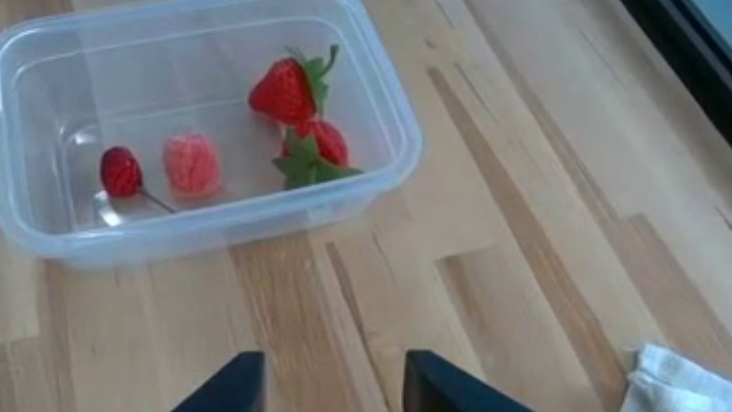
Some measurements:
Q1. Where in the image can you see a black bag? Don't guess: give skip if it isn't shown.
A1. skip

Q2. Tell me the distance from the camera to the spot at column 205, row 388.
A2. 8.6 cm.

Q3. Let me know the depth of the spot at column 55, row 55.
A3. 29.7 cm.

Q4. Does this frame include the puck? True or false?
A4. False.

